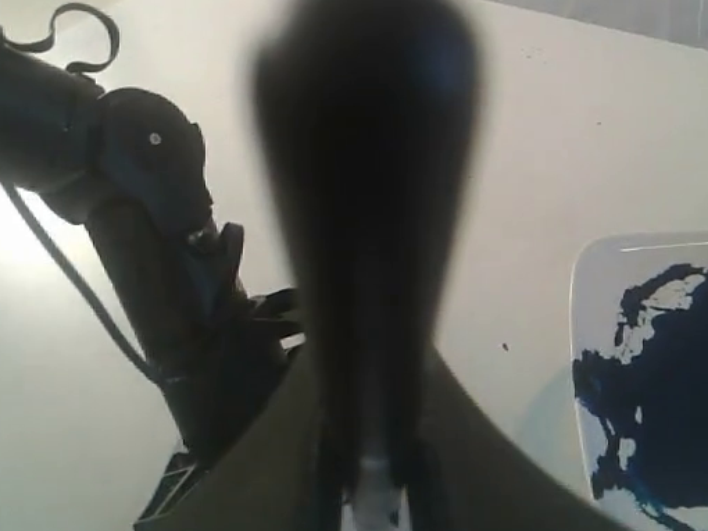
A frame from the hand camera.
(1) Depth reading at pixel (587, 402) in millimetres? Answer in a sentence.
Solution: As far as I can tell, pixel (587, 402) is 405 mm from the camera.
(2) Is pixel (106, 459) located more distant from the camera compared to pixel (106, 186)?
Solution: Yes.
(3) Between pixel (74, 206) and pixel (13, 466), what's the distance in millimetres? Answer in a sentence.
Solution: The straight-line distance between pixel (74, 206) and pixel (13, 466) is 257 mm.
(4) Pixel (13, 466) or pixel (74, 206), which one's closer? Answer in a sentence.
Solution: Between pixel (74, 206) and pixel (13, 466), the lens is nearest to pixel (74, 206).
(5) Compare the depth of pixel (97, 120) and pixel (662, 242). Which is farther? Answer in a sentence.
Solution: Between pixel (97, 120) and pixel (662, 242), the one lying at greater depth is pixel (662, 242).
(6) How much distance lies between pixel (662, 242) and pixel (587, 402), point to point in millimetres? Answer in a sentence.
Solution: The actual distance between pixel (662, 242) and pixel (587, 402) is close to 132 mm.
